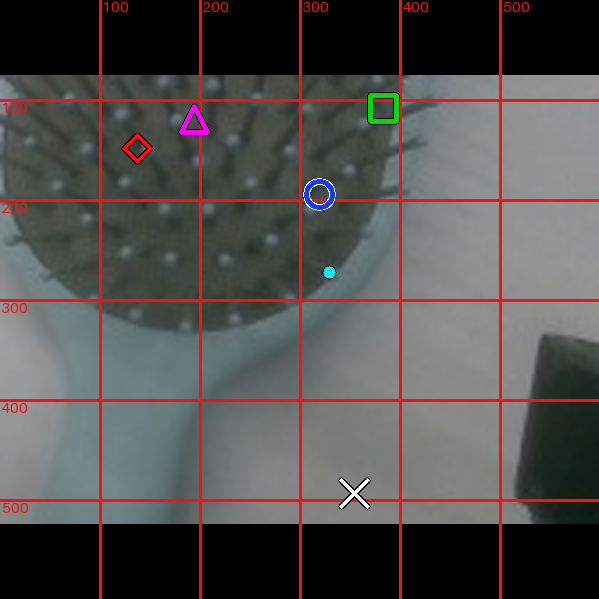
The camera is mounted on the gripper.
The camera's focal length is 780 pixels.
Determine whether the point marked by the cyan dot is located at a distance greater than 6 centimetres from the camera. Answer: yes
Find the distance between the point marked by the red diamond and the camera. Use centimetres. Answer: 10.7
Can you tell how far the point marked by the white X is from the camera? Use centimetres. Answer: 13.9
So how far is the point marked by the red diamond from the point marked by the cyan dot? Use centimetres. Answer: 3.3
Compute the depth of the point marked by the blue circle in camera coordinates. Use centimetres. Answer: 11.0
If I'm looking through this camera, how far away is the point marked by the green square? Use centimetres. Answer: 11.2
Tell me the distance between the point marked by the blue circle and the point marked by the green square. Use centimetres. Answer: 1.5
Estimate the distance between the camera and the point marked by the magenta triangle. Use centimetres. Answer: 10.7
